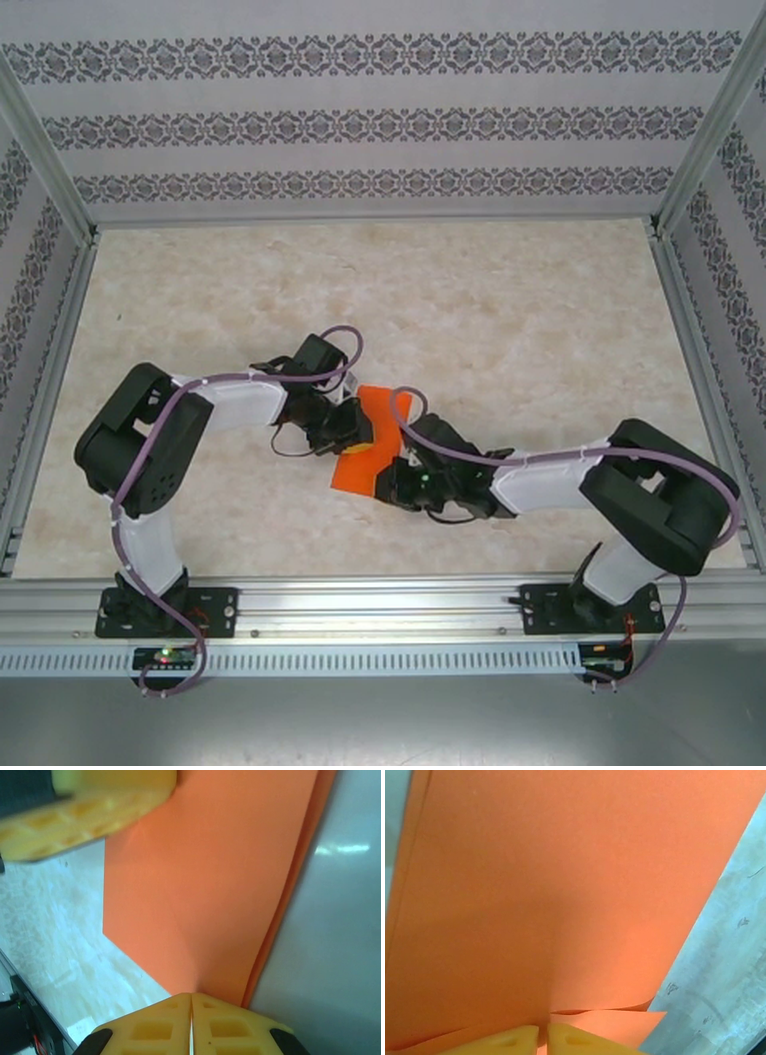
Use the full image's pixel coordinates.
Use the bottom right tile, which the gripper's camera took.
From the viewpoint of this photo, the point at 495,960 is sixty-eight millimetres away.
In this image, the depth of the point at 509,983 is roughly seventy-four millimetres.
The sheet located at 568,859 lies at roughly sixty-nine millimetres from the camera.
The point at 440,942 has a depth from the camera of fifty-eight millimetres.
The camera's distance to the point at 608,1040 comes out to seventy-nine millimetres.
